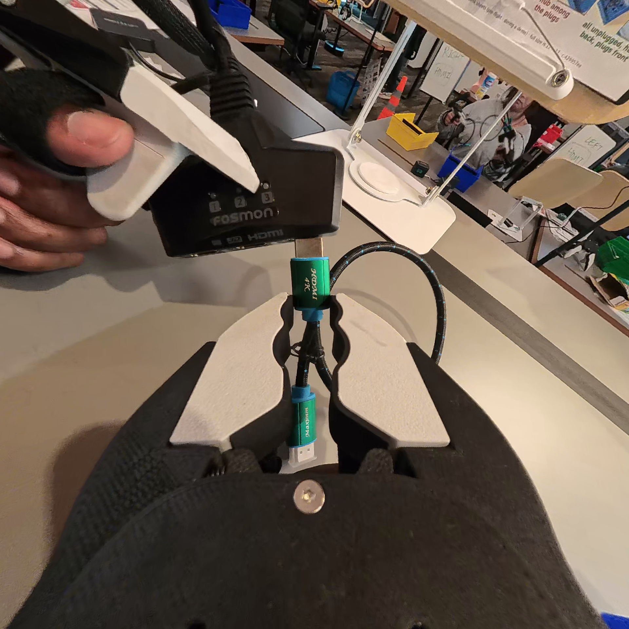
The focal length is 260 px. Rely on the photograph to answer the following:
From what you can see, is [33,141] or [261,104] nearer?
[33,141]

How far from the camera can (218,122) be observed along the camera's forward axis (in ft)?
0.415

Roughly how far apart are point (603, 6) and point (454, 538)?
0.405 metres

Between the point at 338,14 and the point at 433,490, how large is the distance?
15.680ft

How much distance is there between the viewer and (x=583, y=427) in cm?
24.9

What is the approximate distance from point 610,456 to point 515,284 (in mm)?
199

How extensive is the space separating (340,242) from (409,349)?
202 mm

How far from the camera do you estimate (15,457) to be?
0.120 metres

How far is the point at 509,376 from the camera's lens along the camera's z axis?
9.93 inches

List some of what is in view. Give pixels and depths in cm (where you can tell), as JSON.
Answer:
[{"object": "yellow bin", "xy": [408, 131], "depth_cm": 154.7}, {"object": "grey table", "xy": [102, 323], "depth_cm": 16.1}, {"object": "person", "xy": [486, 125]}, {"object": "blue bin", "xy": [459, 173]}, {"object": "black switch box", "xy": [272, 190], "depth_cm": 12.5}, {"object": "black braided cable", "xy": [432, 282]}]

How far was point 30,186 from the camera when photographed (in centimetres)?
12.4

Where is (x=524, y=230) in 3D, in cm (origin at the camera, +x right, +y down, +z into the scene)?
(123.9, -49.8, 155.8)

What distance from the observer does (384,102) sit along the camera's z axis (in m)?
4.143

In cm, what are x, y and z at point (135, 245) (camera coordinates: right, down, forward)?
(-13.3, -5.1, 19.6)

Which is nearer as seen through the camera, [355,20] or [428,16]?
[428,16]

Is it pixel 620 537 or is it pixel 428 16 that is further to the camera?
pixel 428 16

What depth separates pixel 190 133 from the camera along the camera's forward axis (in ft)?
0.345

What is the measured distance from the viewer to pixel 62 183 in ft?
0.425
